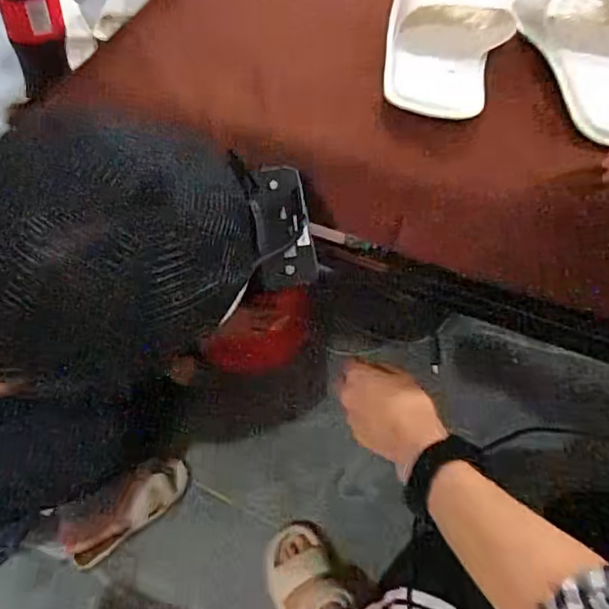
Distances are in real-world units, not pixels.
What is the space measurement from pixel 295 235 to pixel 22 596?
877 millimetres

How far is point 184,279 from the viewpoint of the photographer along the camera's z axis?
0.80 metres

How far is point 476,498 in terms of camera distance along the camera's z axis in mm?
395

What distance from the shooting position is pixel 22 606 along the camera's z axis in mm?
942

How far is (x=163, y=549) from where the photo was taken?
98.6 centimetres

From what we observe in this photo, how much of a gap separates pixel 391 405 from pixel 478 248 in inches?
7.59

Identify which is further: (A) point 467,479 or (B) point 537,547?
(A) point 467,479

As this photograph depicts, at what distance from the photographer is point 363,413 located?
50.7 centimetres

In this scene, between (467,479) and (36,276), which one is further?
(36,276)

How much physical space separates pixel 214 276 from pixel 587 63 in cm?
52.0

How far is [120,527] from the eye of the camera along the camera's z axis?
0.96 meters

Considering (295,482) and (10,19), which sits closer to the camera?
(10,19)

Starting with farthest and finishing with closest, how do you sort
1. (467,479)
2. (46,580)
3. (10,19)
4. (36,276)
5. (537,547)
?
1. (46,580)
2. (36,276)
3. (10,19)
4. (467,479)
5. (537,547)

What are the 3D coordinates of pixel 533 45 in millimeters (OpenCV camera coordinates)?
(226, -267, 559)

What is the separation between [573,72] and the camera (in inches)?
22.16

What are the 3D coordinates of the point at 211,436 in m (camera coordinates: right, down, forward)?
(-0.181, 0.227, 1.027)

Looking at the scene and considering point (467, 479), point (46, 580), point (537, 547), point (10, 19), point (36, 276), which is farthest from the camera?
point (46, 580)

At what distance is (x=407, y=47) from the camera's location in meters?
0.55

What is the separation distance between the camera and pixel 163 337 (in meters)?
0.88

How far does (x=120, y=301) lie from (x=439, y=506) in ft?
1.88

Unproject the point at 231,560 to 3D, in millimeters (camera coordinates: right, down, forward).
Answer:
(-142, 422, 1020)

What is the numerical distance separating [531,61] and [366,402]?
1.213 ft

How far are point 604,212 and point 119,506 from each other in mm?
846
